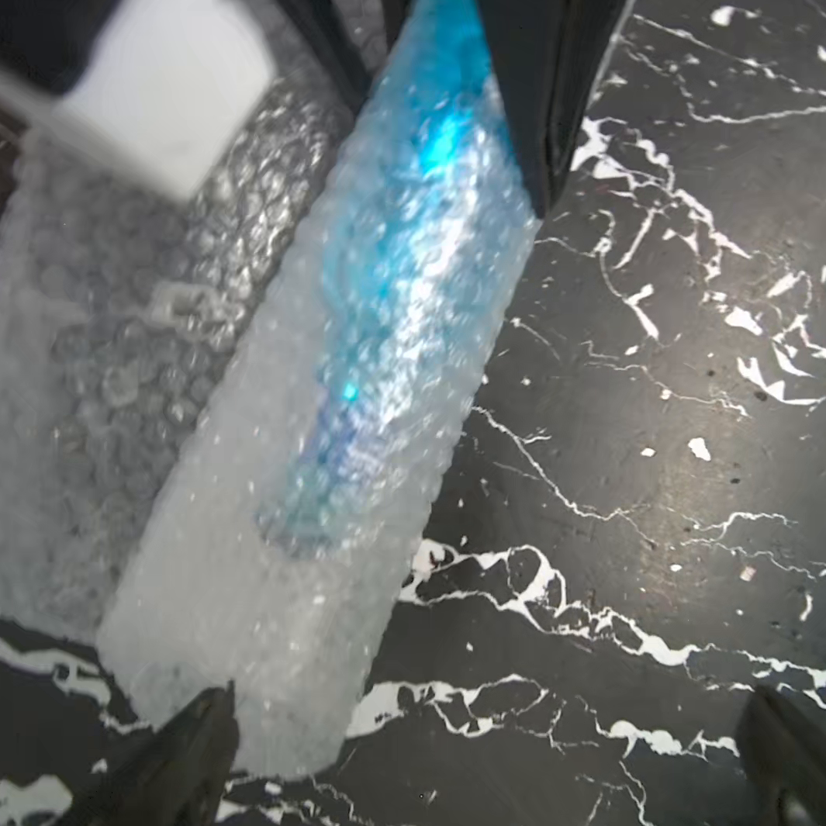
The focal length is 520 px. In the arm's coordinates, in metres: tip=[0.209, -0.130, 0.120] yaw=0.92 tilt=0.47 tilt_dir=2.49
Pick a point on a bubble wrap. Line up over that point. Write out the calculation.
Bubble wrap: pixel (124, 285)
Going straight down, the gripper lands at: (491, 560)
Error right in the image ≈ -0.139 m
Error up in the image ≈ 0.099 m
Image right, in the arm's axes = (cos(yaw), sin(yaw)) = (cos(0.92), sin(0.92)) = (0.606, 0.796)
Image up, in the arm's axes = (-sin(yaw), cos(yaw)) = (-0.796, 0.606)
Move = error right × image right + error up × image up = -0.139 × (0.606, 0.796) + 0.099 × (-0.796, 0.606) = (-0.163, -0.051) m
Target = tip + move = (0.209, -0.130) + (-0.163, -0.051) = (0.046, -0.181) m
Distance to move = √((-0.163)² + (-0.051)²) = 0.171 m
Lined up to begin with (within 0.02 m)? 0.171 ≥ 0.02, so no
